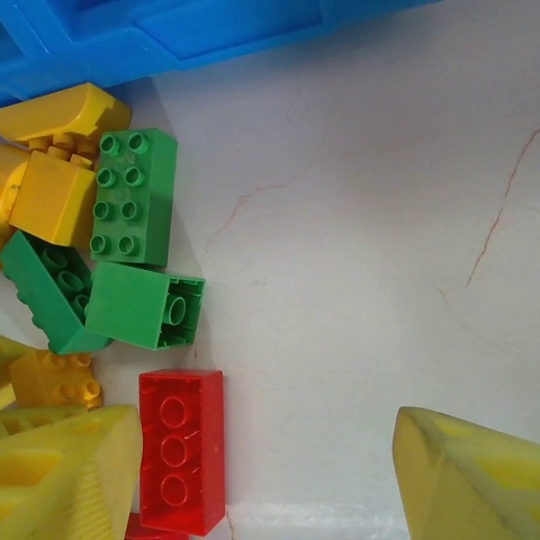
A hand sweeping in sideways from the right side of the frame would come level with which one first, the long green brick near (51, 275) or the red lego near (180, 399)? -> The red lego.
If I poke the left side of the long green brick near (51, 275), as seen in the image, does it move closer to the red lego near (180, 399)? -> Yes.
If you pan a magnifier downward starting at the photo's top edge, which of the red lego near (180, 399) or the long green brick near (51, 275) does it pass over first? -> The long green brick.
